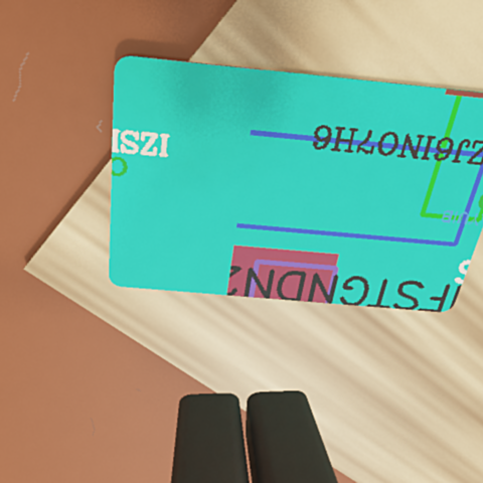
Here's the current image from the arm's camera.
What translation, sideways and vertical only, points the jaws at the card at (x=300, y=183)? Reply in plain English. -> The offset is 0.7 inches to the right and 0.8 inches up.
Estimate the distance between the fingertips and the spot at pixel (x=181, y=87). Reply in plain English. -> roughly 2.6 inches
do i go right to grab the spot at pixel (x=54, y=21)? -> Nope.
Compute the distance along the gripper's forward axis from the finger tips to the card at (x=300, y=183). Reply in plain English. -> 1.9 inches from the fingertips.
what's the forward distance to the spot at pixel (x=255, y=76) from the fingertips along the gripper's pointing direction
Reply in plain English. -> 2.0 inches in the pointing direction.
